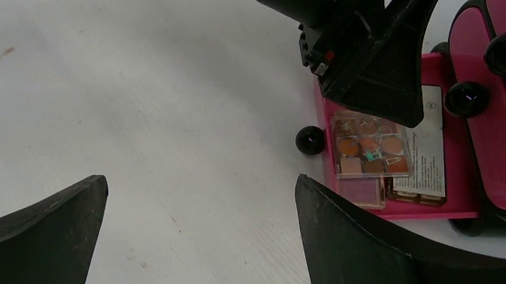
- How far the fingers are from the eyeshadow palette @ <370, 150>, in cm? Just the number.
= 25.5
